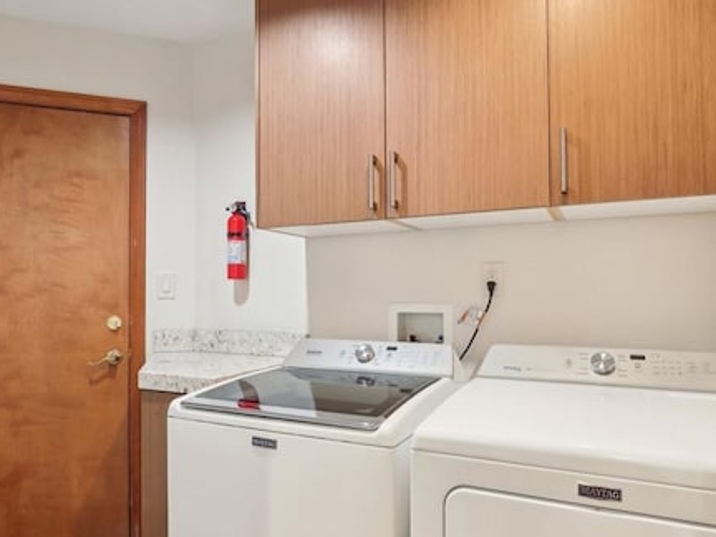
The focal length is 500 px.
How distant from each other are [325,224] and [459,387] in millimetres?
701

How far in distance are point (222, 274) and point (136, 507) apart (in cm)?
116

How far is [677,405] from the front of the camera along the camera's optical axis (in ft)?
3.91

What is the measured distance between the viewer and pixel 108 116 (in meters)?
2.41

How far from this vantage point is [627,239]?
1563 millimetres

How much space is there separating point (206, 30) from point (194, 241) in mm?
973

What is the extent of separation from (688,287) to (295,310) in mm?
1469

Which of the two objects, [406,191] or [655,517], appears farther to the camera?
[406,191]

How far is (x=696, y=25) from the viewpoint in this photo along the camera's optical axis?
1202 millimetres

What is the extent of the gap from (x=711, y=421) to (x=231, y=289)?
193cm

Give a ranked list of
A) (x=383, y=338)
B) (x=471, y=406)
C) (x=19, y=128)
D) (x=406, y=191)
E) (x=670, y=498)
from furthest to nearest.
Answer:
1. (x=19, y=128)
2. (x=383, y=338)
3. (x=406, y=191)
4. (x=471, y=406)
5. (x=670, y=498)

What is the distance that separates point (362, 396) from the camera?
1.42m

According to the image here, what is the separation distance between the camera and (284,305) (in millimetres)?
2214

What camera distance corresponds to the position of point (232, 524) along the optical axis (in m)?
1.31

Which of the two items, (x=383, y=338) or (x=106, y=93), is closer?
(x=383, y=338)

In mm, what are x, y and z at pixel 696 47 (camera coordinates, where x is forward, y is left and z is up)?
(1200, -823, 534)

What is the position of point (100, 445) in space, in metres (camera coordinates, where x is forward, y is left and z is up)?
(2.29, 1.18, -0.82)

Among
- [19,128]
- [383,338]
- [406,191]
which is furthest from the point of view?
[19,128]

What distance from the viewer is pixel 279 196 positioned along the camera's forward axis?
5.72 feet

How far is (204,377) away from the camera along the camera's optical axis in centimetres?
170

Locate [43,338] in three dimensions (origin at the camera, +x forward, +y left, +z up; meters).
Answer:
(2.27, 1.40, -0.32)

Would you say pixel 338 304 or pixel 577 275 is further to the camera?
pixel 338 304

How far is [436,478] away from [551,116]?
978 mm
